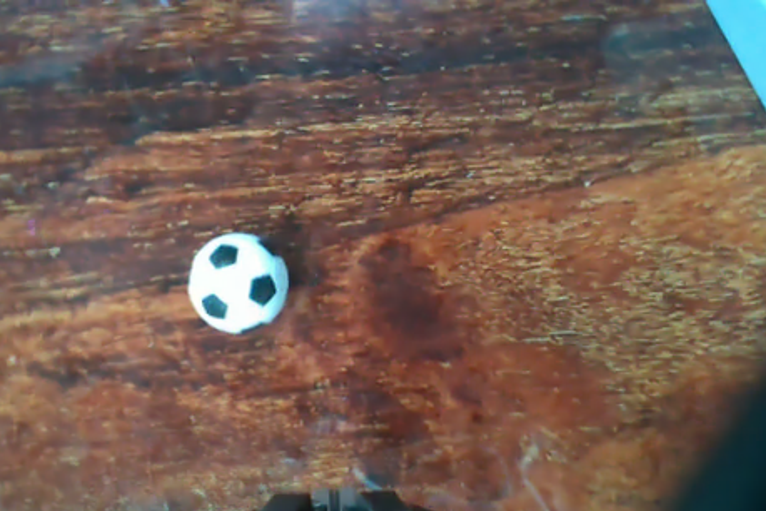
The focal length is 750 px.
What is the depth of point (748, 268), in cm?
29.6
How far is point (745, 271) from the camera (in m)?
0.30
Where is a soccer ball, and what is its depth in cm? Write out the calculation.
Pixel: (239, 281)
Edge pixels: (238, 234), (238, 333)
Span in the image = 333 - 234 = 99 px
True span ≈ 3.4 cm
Depth = focal length × true span / span in the image = 750 × 3.4 / 99 = 25.8 cm
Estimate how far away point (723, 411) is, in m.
0.30
